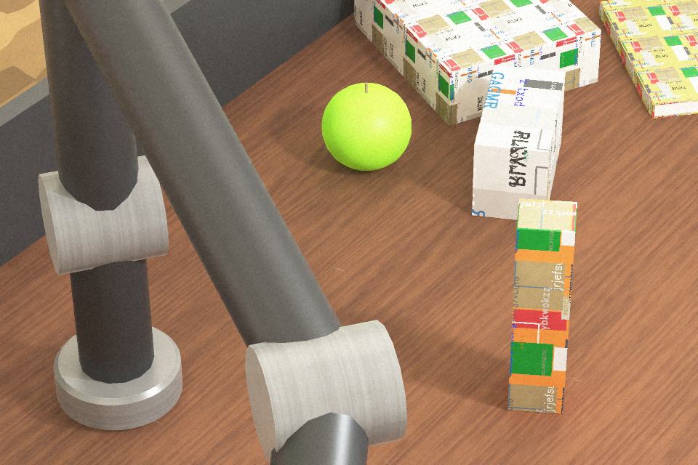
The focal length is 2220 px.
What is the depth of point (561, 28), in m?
2.151
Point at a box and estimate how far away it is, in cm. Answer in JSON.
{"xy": [541, 304], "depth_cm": 174.0}
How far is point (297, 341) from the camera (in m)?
1.411
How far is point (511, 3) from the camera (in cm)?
218.7
